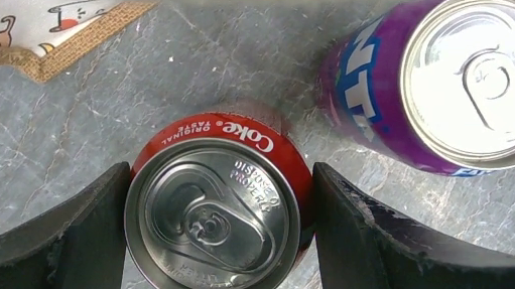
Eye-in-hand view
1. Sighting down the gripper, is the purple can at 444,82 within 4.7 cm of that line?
no
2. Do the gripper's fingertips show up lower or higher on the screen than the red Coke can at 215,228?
higher
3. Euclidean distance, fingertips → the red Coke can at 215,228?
about 3.6 cm
